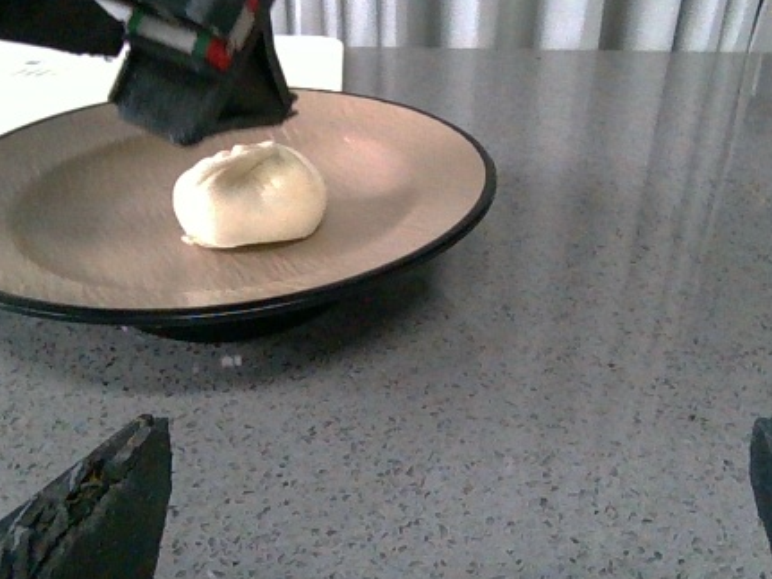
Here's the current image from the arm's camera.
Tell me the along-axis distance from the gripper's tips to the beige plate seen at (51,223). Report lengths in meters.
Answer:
0.183 meters forward.
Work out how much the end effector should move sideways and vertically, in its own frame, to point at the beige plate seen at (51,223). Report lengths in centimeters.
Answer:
It's 14.4 centimeters to the left and 5.5 centimeters down in the gripper's frame.
